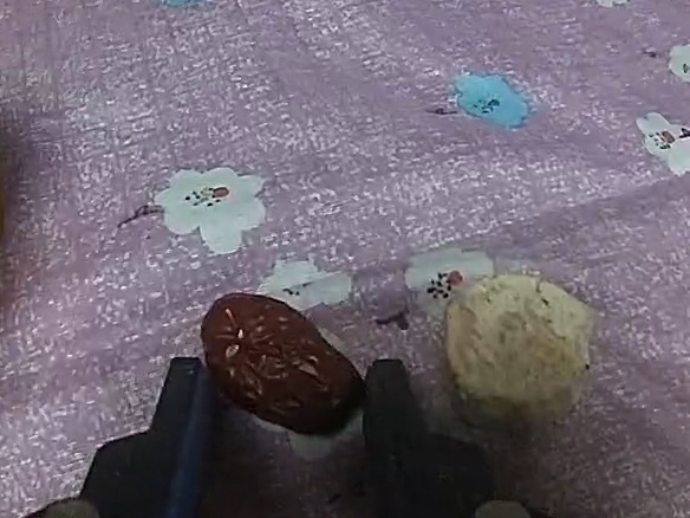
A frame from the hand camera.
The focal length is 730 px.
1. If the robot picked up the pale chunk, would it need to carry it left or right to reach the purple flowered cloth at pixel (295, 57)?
left
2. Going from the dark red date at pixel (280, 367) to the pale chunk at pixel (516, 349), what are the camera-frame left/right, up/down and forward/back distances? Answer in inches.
1.6 right, 0.1 up, 0.0 forward
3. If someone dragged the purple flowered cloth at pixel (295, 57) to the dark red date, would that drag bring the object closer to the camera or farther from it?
closer
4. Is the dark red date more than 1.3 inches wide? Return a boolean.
false
